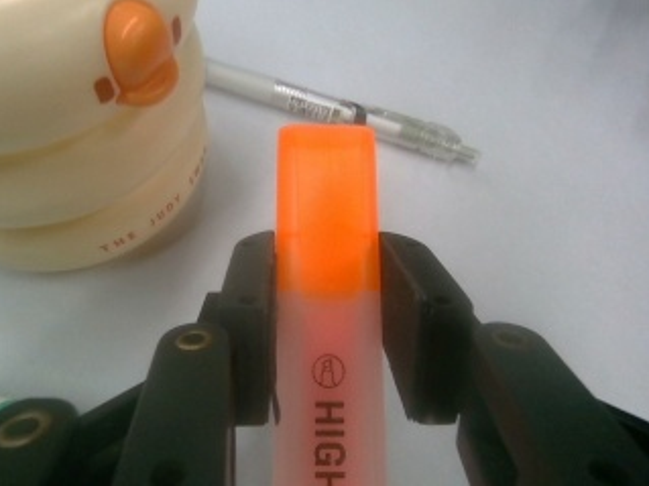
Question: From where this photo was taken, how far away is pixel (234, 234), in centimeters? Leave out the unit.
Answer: 17.0

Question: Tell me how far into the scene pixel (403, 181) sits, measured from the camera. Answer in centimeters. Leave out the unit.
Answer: 19.8

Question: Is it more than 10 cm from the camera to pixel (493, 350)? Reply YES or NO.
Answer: NO.

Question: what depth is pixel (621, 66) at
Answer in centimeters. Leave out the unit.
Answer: 26.2

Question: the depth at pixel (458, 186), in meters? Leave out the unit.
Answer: 0.204

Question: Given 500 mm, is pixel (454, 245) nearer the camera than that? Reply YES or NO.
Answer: YES.

